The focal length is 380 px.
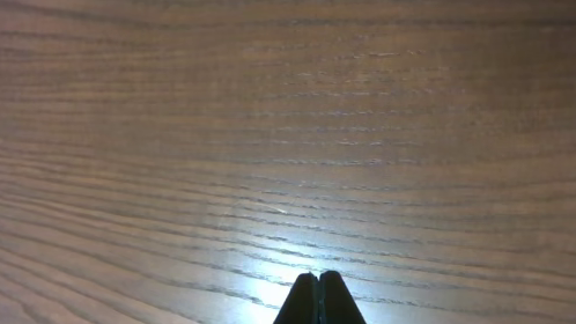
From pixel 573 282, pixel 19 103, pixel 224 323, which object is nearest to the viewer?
pixel 573 282

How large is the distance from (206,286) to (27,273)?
0.503 ft

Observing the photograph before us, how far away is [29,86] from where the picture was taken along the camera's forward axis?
25.4 centimetres

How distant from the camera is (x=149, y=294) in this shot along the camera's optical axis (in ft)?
0.779

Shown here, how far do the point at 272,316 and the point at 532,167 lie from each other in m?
0.148

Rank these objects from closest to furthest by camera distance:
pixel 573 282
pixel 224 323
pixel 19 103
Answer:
pixel 573 282 → pixel 224 323 → pixel 19 103

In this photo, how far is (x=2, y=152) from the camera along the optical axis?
0.273 m

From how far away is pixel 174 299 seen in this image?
23.1cm

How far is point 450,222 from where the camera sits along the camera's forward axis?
6.40 inches

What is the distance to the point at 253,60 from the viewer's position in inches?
7.47

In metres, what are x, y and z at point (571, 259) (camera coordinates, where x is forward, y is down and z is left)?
(0.145, 0.040, -0.117)

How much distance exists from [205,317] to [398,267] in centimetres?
11.9

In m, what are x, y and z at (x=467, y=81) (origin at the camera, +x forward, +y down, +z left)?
(0.153, -0.034, -0.076)

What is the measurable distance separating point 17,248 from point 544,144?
1.097 ft

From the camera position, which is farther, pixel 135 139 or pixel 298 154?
pixel 135 139

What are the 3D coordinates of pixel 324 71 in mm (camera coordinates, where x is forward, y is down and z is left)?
(176, -43, -17)

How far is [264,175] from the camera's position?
19.6 cm

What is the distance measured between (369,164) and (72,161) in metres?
0.191

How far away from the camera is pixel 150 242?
0.760 ft

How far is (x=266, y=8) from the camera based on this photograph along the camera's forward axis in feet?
0.602

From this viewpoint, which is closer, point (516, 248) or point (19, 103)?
point (516, 248)

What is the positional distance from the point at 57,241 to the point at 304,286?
0.796 ft
